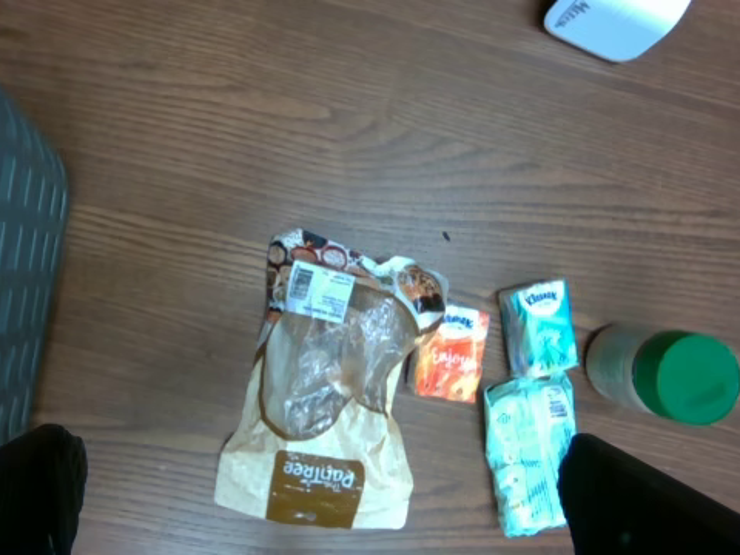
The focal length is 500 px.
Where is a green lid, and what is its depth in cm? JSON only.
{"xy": [688, 369], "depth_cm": 35.2}
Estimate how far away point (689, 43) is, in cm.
44.7
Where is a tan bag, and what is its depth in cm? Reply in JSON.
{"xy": [313, 464], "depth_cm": 37.5}
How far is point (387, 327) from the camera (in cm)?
37.4
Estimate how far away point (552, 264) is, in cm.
43.2
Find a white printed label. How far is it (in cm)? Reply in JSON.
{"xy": [321, 287], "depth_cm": 37.8}
